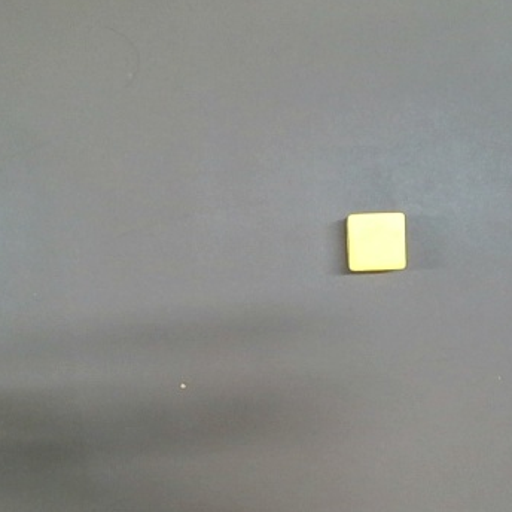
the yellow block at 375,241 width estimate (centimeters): 5.3
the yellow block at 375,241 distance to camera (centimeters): 50.3
